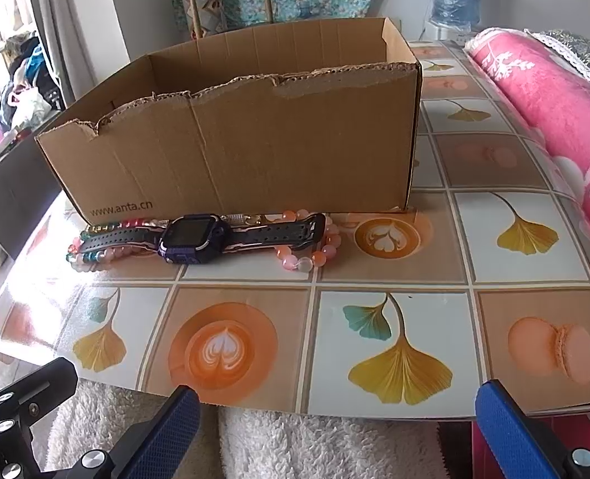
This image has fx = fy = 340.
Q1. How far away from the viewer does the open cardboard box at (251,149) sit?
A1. 22.3 cm.

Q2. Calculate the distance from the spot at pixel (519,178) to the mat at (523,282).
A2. 11.9 cm.

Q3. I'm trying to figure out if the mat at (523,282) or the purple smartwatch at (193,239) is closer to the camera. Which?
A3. The mat.

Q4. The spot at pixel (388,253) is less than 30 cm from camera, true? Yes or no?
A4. Yes.

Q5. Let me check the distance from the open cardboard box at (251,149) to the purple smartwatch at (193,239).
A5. 7.4 cm.

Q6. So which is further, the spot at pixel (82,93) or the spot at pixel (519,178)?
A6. The spot at pixel (82,93).

